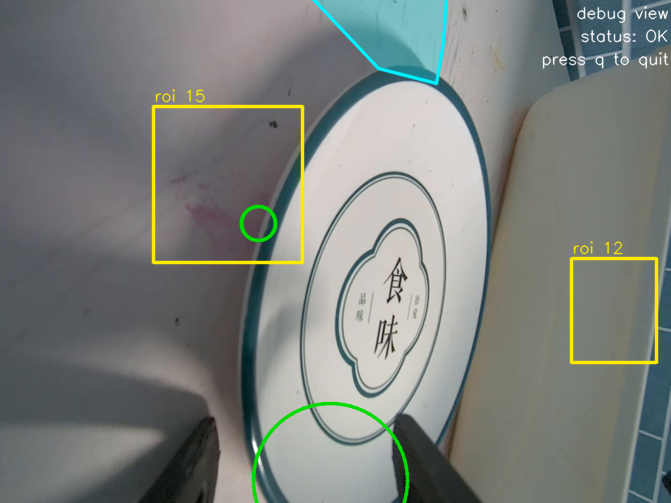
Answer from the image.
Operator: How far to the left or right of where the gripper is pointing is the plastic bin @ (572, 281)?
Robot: Right by 177 mm.
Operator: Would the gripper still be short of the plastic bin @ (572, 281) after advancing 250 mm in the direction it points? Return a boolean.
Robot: False
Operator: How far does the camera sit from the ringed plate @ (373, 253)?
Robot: About 141 mm.
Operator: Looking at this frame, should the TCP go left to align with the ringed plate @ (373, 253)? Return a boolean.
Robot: False
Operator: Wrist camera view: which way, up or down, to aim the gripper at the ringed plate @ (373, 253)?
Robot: Up.
